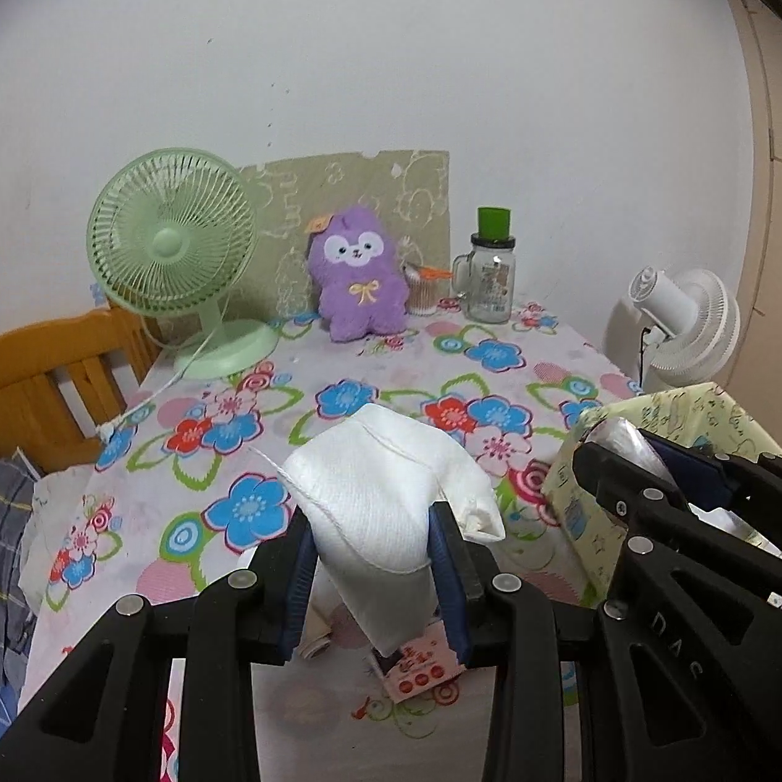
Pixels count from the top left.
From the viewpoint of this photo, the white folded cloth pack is 12 cm away.
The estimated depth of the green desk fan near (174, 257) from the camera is 37 cm.
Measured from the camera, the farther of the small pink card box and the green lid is the green lid.
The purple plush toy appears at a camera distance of 53 cm.
